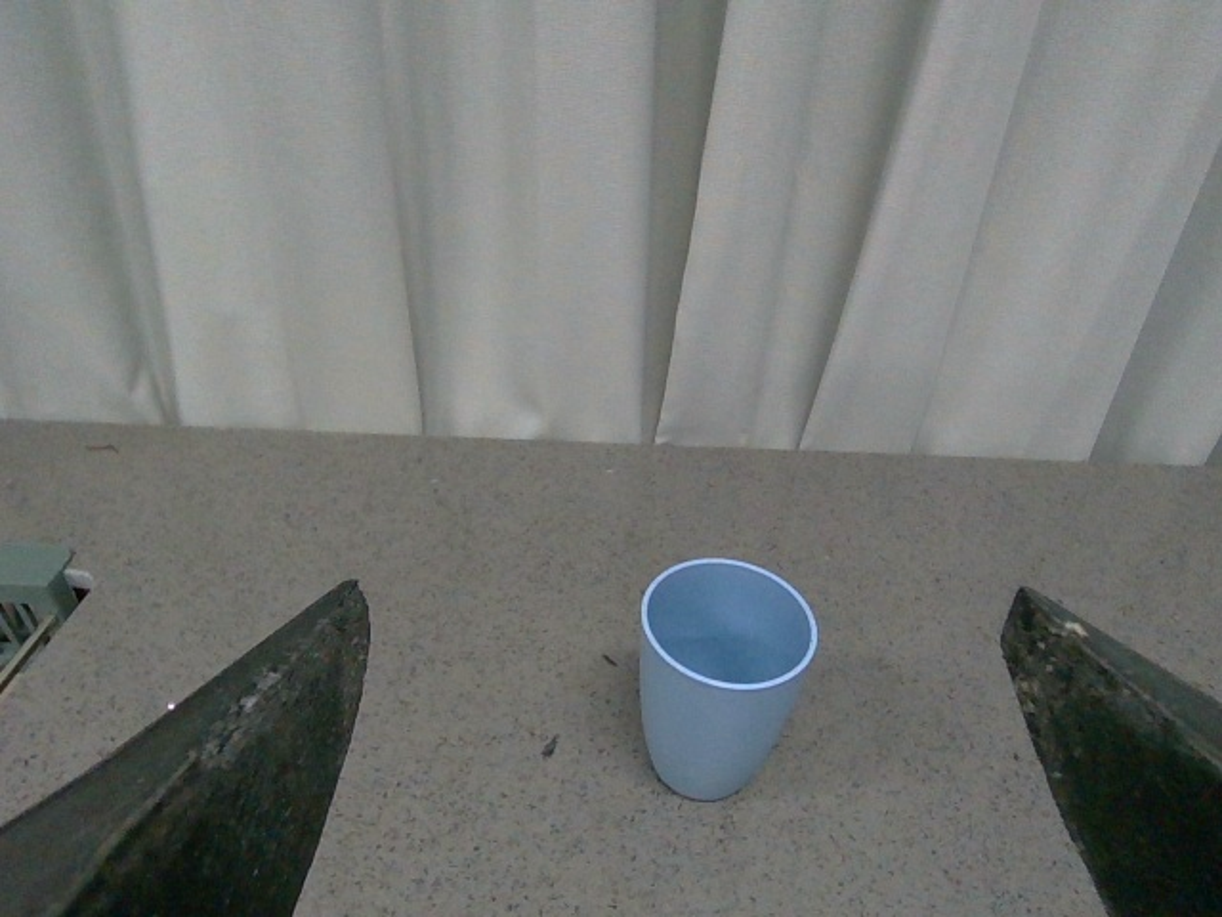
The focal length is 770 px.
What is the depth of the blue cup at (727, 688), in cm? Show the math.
Real size ≈ 11.5 cm
Endpoints: (724, 796), (731, 561)
Apparent size = √((731 - 724)² + (796 - 561)²) = 235 px
Distance from the camera = focal length × real size / apparent size = 770 × 11.5 / 235 = 37.7 cm
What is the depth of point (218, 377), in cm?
62.6
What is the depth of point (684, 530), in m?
0.570
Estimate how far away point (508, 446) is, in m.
0.651
